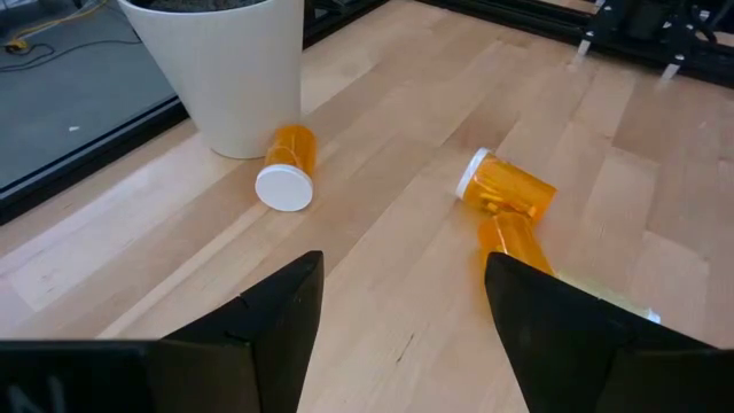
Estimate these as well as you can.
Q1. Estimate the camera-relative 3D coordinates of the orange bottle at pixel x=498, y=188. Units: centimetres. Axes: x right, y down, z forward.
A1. (10.2, -1.8, 29.5)

